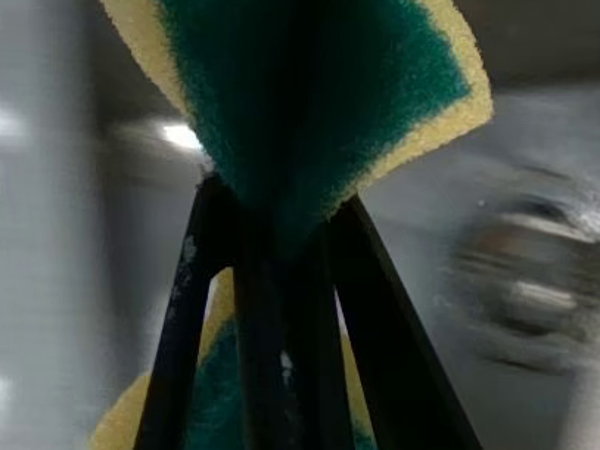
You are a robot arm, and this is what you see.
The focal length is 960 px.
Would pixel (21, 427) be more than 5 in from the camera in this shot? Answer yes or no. yes
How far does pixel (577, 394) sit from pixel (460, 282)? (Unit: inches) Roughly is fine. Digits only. 4
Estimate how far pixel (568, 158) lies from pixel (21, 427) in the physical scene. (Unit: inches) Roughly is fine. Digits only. 16
